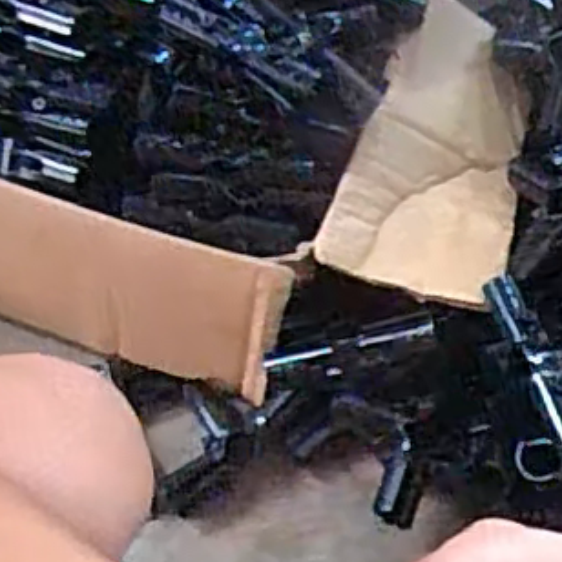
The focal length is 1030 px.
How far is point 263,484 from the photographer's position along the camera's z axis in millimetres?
810

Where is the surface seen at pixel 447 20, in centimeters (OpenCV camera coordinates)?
(13.7, -21.3, 83.6)

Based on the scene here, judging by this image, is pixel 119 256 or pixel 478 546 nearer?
pixel 478 546

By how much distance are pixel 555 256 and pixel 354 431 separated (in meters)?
0.20

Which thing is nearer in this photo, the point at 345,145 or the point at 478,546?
the point at 478,546

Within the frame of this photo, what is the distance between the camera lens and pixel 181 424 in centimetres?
82.5

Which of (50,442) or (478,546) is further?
(50,442)

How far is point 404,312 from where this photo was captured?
2.445 feet

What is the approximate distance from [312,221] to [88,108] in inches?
7.34

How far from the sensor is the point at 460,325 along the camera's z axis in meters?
0.74

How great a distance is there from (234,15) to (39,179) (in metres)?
0.19

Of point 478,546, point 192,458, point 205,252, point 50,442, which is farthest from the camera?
point 192,458

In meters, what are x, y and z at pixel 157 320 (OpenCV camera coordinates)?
(-0.094, 0.030, 0.794)

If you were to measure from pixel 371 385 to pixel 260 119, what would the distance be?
0.21 m

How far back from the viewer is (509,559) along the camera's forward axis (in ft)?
0.85

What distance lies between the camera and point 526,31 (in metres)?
0.83

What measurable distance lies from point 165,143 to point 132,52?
0.249 feet

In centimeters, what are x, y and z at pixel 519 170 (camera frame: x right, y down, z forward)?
(18.5, -8.6, 80.3)

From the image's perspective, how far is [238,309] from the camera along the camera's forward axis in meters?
0.76

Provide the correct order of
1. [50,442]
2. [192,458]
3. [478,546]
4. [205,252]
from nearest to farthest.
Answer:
[478,546] → [50,442] → [205,252] → [192,458]

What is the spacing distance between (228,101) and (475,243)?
0.21 m

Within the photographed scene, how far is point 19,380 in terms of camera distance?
1.339 ft

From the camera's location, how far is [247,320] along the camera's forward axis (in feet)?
2.53
